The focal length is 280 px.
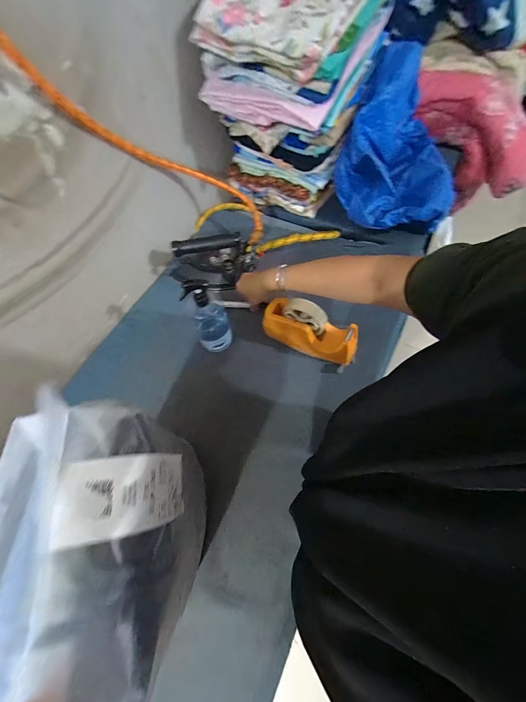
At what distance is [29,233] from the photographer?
43.9cm

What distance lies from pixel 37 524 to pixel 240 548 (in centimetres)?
33.8

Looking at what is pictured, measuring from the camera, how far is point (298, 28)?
17.54 inches

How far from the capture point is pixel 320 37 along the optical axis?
44.5 centimetres

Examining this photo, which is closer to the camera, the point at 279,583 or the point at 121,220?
the point at 279,583

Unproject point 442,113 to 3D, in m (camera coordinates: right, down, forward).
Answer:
(0.532, -0.703, 0.828)

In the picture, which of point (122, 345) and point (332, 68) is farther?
point (122, 345)

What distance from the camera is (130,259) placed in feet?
2.114

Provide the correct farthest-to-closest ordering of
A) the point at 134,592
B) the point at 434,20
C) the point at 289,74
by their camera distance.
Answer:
the point at 434,20 → the point at 289,74 → the point at 134,592

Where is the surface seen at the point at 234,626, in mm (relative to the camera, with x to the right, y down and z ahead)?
(-43, 420, 426)

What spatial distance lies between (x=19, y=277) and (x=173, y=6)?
51.7 cm

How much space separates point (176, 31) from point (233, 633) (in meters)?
0.999

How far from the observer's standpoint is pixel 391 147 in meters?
0.768

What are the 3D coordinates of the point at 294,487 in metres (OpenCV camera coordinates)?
(0.056, 0.244, 0.500)

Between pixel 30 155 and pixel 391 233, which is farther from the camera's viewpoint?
pixel 391 233

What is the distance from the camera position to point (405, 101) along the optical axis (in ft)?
2.415

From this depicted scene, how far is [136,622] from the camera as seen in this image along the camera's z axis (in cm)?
19.4

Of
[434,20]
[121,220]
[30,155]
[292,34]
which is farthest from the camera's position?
[434,20]

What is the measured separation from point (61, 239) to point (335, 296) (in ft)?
1.612

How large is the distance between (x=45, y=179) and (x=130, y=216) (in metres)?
0.182

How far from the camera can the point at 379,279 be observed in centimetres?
41.0

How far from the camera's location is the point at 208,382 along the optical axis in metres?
0.597

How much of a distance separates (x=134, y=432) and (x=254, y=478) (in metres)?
0.326
